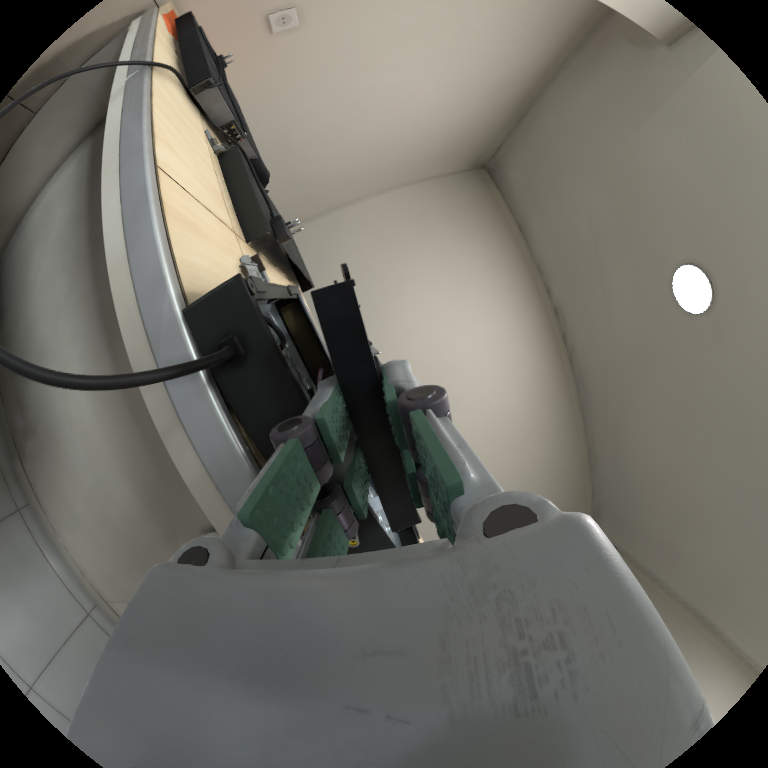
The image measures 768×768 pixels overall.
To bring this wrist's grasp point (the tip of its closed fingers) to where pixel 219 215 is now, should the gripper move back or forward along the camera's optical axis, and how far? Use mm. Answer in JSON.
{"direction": "forward", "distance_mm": 101}

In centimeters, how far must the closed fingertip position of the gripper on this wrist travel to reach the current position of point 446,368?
196.8

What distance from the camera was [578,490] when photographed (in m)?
2.31

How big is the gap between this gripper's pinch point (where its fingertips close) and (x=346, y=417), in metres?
0.02

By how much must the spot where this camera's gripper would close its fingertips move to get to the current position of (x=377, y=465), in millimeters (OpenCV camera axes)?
(1, 17, 5)

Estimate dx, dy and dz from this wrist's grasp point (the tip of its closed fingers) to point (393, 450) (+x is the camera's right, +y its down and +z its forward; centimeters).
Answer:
(0.8, 0.9, 0.4)

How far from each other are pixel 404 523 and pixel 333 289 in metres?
0.12

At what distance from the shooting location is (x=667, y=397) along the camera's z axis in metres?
1.15

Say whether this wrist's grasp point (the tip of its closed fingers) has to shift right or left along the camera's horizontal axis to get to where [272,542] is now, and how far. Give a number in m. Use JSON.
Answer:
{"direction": "left", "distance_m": 0.022}

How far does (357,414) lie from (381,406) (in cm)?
1.1

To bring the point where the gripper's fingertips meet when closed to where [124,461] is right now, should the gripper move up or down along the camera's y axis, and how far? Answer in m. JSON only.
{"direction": "down", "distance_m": 0.094}

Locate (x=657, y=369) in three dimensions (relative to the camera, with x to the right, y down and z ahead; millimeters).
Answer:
(1668, -88, 1181)

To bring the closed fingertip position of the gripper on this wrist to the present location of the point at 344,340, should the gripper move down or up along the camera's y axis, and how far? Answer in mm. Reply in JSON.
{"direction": "up", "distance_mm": 39}

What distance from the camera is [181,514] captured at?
30.9 centimetres

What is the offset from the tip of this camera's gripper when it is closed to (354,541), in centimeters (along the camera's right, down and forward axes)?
(-1.6, 8.2, 4.2)

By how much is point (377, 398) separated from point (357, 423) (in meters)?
0.01

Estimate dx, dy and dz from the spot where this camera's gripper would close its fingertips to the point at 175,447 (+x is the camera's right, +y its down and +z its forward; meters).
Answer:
(-0.114, 0.014, 0.002)

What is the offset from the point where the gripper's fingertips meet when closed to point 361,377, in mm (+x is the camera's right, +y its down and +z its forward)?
(-6, -24, -9)

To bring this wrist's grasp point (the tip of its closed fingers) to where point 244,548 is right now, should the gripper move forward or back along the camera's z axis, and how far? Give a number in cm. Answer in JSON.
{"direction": "back", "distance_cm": 7.8}

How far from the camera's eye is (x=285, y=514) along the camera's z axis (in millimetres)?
65
